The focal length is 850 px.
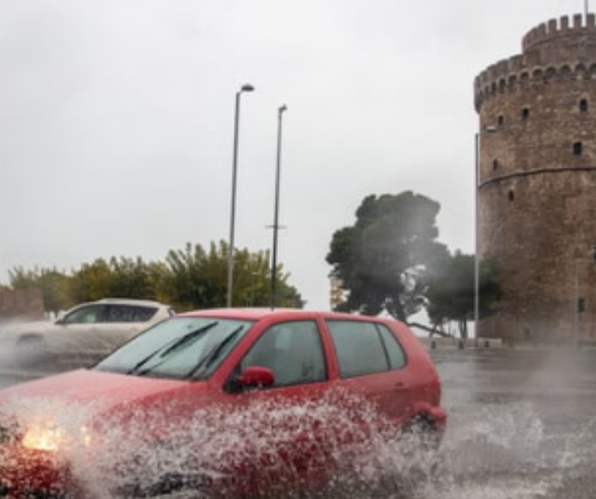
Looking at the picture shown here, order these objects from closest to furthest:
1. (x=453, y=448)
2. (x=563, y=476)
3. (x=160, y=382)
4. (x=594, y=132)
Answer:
(x=160, y=382) < (x=563, y=476) < (x=453, y=448) < (x=594, y=132)

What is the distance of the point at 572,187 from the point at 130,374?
54220 millimetres

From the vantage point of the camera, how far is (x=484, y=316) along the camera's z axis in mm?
59476

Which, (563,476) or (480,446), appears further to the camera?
(480,446)

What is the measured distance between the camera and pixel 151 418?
192 inches

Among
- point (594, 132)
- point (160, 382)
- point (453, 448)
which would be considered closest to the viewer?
point (160, 382)

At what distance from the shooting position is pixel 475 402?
1362 cm

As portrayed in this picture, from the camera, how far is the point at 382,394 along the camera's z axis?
6.41m

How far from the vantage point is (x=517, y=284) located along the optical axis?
192 feet

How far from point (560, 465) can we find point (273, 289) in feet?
81.7

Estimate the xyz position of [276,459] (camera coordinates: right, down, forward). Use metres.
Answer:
(-0.14, 1.35, 5.42)

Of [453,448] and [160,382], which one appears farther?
[453,448]

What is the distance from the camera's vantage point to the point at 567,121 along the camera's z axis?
2211 inches

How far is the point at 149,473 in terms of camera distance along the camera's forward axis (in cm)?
474

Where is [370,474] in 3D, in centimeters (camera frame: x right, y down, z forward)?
(53, 164, 615)

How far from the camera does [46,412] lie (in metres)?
4.86

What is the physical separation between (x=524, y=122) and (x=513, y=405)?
1874 inches

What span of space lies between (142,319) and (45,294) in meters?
60.0

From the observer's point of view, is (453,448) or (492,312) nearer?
(453,448)

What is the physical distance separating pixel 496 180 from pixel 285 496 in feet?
187

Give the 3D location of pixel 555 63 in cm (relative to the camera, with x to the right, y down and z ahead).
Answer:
(1709, -1238, 5634)

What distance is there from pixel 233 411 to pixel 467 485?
253 centimetres

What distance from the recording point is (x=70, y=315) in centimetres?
1943
